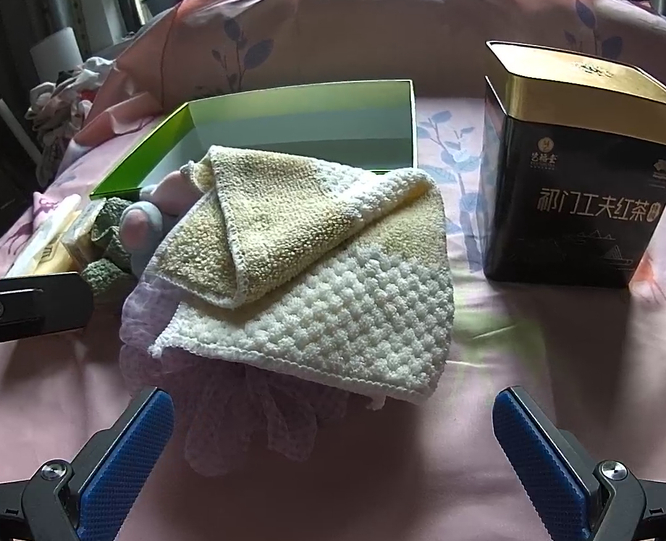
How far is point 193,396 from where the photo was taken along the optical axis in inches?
6.25

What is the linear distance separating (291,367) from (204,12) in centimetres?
71.1

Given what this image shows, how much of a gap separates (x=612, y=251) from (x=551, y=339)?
0.079 metres

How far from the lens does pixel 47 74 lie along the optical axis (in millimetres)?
843

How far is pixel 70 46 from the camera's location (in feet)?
2.766

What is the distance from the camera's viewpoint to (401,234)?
17.4cm

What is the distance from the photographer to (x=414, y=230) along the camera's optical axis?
0.178 meters

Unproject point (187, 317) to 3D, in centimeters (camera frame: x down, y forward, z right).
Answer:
(1.9, 14.8, -6.0)

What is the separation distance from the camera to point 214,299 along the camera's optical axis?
0.151 m

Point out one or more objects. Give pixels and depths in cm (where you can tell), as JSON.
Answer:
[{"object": "lilac mesh sponge", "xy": [238, 412]}, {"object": "yellow-white towel", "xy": [312, 257], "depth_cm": 15.8}, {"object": "empty green box", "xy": [301, 129], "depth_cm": 42.6}]

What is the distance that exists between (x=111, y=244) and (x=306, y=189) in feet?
0.514

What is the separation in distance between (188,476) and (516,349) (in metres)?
0.203

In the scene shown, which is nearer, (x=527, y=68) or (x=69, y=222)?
(x=527, y=68)

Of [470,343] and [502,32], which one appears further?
[502,32]

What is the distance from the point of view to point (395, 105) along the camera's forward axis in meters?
0.388

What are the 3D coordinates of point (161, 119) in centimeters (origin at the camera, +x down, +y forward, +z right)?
(-27.0, 59.3, -30.5)

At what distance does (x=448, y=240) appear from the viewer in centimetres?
28.6

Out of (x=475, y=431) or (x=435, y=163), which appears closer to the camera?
(x=475, y=431)
